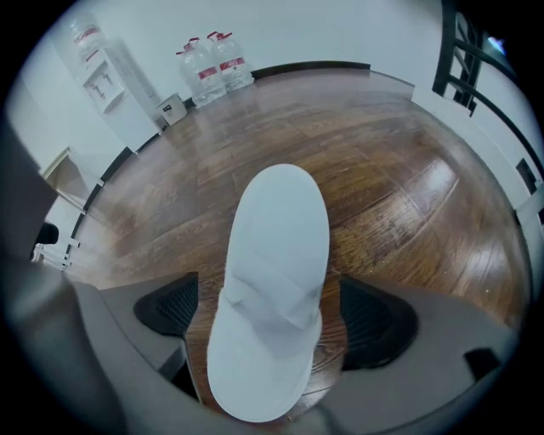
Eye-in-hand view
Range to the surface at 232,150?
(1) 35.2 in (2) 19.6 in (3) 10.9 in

3

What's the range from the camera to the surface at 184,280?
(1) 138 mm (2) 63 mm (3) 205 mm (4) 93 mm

2

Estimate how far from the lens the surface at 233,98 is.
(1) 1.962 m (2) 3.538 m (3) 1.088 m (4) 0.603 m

4

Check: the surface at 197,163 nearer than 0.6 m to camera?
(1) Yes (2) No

1

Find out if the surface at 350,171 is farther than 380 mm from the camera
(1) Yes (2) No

2

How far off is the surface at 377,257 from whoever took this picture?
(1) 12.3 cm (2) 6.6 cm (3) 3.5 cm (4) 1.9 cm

1

